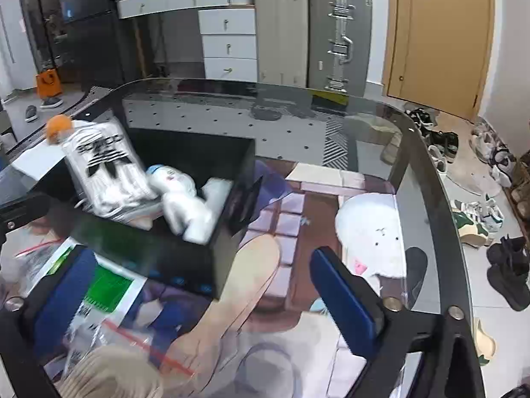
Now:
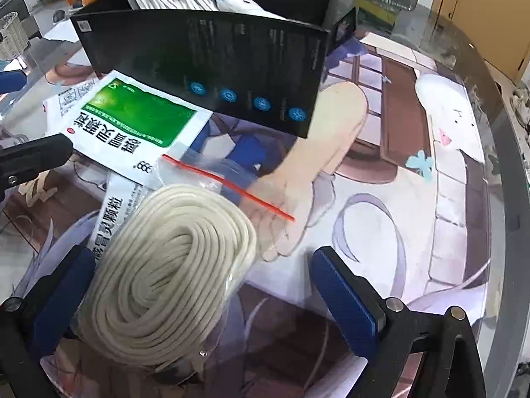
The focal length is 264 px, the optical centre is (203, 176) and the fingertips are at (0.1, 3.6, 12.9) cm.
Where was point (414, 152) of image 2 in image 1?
[319, 296]
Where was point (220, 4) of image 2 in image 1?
[149, 180]
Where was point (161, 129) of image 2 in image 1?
[106, 297]
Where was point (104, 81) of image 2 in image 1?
[61, 249]
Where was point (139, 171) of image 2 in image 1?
[91, 331]
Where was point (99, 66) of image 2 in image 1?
[57, 229]
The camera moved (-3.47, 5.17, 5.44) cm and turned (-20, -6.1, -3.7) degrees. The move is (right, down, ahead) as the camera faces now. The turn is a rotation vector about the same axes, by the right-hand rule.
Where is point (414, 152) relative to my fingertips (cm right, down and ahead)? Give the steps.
Match in image 1: (319, 296)
Lens distortion: too large to triangulate
Depth ≈ 13.8 cm
Right of the camera ≈ 14.4 cm
Down from the camera ≈ -1.7 cm
From the fingertips = (right, down, depth) − fingertips = (14.4, -1.7, 13.8) − (0.1, 3.6, 12.9) = (14.3, -5.3, 0.9) cm
Between the fingers? no
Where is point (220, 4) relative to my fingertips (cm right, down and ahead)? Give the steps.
Match in image 1: (149, 180)
Lens distortion: too large to triangulate
Depth ≈ 17.2 cm
Right of the camera ≈ 1.3 cm
Down from the camera ≈ -13.2 cm
From the fingertips = (right, down, depth) − fingertips = (1.3, -13.2, 17.2) − (0.1, 3.6, 12.9) = (1.2, -16.8, 4.3) cm
Between the fingers? no
